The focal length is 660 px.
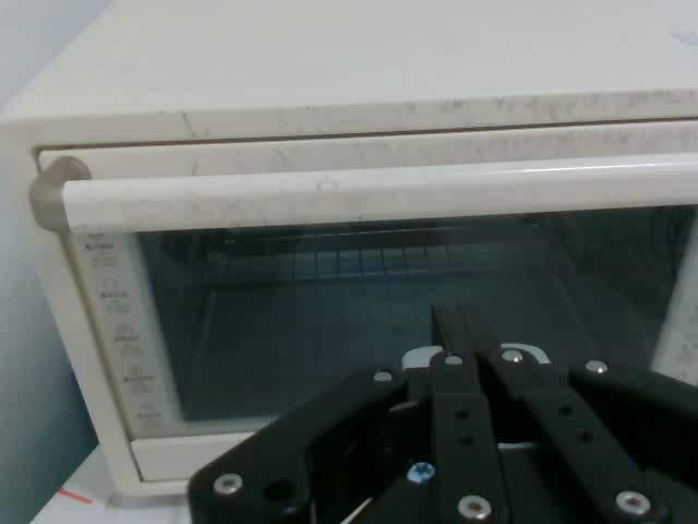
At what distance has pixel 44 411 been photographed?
0.708 m

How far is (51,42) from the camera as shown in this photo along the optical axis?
70.4 centimetres

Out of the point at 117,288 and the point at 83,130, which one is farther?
the point at 117,288

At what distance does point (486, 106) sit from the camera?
34.0 cm

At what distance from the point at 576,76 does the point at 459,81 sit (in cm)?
6.2

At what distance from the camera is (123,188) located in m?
0.305

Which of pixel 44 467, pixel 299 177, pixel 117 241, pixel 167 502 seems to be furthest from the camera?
pixel 44 467

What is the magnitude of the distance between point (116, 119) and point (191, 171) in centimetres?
4.4

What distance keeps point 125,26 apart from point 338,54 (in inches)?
6.65

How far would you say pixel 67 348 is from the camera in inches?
16.37

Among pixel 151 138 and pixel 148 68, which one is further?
pixel 148 68

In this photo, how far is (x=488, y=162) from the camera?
14.07 inches

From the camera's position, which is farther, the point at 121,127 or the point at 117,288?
the point at 117,288

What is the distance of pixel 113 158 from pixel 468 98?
184mm

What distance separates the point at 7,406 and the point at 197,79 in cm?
44.8

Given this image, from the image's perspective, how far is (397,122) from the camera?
0.342m

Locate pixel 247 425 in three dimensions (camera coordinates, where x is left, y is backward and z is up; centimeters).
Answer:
(7.7, -49.3, -12.2)

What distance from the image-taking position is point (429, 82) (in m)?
0.356

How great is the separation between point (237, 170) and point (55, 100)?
0.326ft

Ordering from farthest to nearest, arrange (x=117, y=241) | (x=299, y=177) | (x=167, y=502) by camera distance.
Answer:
(x=167, y=502) > (x=117, y=241) > (x=299, y=177)

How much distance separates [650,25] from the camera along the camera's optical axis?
0.435 m

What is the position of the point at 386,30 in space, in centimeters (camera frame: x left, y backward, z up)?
(-2.5, -44.6, 15.6)

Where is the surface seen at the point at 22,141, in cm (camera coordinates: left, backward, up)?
(16.2, -33.1, 6.0)
